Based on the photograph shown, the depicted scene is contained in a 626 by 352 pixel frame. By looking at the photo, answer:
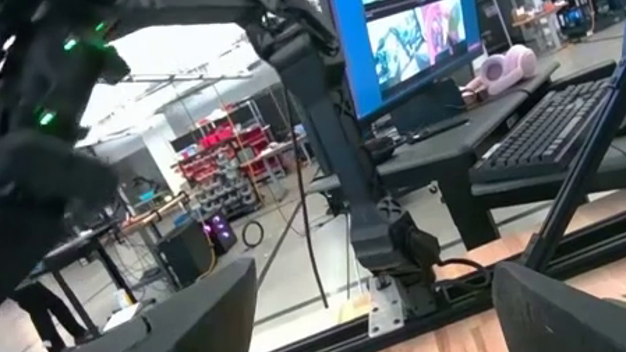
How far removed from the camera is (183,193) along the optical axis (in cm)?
475.7

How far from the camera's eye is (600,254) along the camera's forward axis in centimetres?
52.7

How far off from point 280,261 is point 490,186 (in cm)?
334.6

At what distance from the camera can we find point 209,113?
185.08 inches

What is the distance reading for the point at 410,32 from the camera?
1.013m

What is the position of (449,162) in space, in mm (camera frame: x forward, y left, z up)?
(823, -253, 24)

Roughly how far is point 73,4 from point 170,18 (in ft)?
0.309

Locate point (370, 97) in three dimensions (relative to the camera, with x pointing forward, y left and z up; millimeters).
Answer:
(900, -114, 155)

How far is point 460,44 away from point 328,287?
7.006 ft

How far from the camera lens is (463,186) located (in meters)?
0.827

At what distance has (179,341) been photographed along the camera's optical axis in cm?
6.6

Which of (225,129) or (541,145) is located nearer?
(541,145)

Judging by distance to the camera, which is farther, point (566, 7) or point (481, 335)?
point (566, 7)

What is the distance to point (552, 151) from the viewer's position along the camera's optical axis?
2.293 feet

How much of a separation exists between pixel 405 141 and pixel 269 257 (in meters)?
3.329

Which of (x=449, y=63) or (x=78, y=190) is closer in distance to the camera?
(x=78, y=190)

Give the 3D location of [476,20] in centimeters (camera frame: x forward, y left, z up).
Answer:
(126.9, -46.1, 43.7)

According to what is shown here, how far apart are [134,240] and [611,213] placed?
4.481m

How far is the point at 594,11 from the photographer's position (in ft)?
13.089

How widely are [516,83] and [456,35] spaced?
0.205 m

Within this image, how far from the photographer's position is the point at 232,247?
15.736 ft

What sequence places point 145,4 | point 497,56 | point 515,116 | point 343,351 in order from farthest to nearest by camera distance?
point 497,56
point 515,116
point 343,351
point 145,4

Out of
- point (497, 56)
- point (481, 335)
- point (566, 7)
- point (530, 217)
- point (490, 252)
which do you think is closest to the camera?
point (481, 335)
